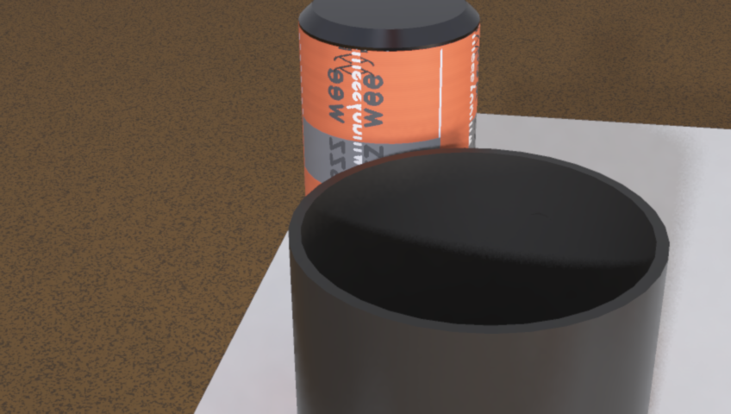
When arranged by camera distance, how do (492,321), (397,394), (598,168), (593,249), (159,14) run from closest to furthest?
1. (397,394)
2. (593,249)
3. (492,321)
4. (598,168)
5. (159,14)

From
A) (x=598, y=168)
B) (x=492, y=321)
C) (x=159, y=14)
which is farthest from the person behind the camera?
(x=159, y=14)

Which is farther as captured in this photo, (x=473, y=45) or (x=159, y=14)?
(x=159, y=14)

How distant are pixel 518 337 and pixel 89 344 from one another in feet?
2.530

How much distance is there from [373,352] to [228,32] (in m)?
1.454

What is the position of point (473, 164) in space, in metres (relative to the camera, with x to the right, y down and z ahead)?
(0.030, -0.012, 0.310)

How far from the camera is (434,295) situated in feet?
1.082

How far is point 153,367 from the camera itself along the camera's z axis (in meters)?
0.921

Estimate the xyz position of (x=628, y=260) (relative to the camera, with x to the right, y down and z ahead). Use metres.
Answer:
(0.068, 0.014, 0.289)

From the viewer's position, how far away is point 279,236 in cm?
111.1

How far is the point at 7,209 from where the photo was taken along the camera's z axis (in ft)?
3.837

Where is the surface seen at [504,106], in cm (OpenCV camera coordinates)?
(17.2, -12.4, 139.6)

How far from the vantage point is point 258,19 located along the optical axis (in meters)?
1.704

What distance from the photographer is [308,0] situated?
1784 millimetres

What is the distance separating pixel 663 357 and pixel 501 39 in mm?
1252

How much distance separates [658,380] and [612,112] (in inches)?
40.26

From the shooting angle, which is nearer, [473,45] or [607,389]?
[607,389]

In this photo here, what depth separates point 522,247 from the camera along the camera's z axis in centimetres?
31.9

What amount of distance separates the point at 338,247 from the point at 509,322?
62 millimetres

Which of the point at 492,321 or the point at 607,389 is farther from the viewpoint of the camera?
the point at 492,321

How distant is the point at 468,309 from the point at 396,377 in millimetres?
93

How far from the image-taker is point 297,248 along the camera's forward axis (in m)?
0.263

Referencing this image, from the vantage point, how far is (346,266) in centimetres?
30.9
